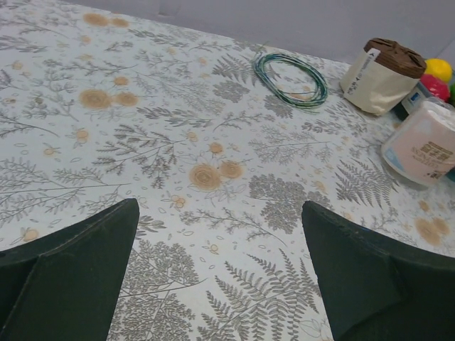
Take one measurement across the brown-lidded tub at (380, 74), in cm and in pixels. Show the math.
Actual span ~ 12.3 cm
Opposite edges: (357, 59), (407, 94)
Apparent span = sqrt((407 - 357)**2 + (94 - 59)**2) = 61 px
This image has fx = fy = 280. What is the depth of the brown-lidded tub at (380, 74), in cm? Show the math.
Depth = focal length * actual span / apparent span = 280 * 12.3 / 61 = 56.5 cm
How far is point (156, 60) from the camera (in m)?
0.467
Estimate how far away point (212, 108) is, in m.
0.442
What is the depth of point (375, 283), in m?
0.078
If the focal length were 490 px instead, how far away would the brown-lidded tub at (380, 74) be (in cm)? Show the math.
Depth = focal length * actual span / apparent span = 490 * 12.3 / 61 = 98.8 cm
